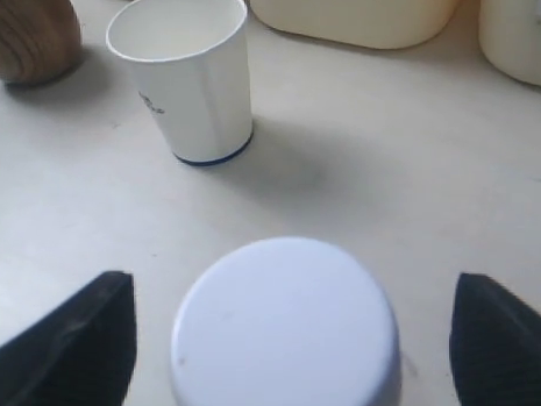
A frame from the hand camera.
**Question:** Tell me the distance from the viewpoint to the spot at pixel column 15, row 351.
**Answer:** roughly 8.8 cm

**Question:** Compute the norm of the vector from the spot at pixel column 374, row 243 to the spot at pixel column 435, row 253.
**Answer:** roughly 3.0 cm

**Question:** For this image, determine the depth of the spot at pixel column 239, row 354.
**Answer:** roughly 9.4 cm

